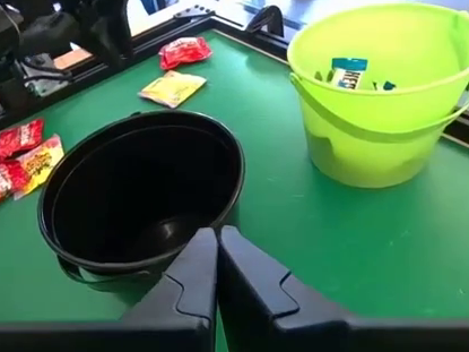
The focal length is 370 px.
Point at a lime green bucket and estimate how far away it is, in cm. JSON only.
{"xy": [374, 129], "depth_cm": 27.8}
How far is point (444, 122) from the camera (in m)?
0.282
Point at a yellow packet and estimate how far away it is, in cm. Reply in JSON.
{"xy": [175, 85], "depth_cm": 54.0}
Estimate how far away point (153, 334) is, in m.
0.034
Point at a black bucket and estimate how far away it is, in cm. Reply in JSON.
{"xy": [144, 186], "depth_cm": 33.7}
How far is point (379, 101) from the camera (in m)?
0.259
